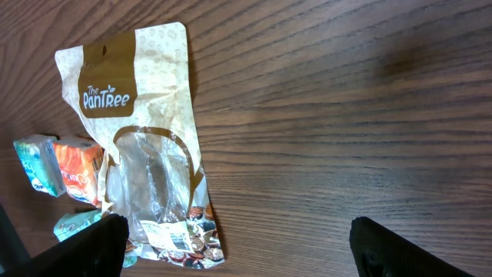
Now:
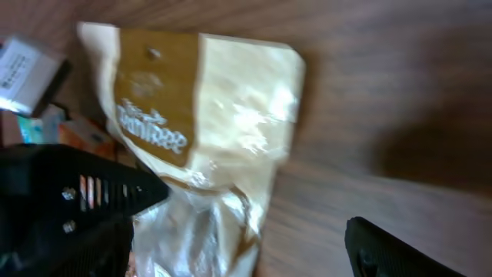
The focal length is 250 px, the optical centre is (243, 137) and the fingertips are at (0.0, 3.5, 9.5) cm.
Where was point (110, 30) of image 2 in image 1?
[76, 48]
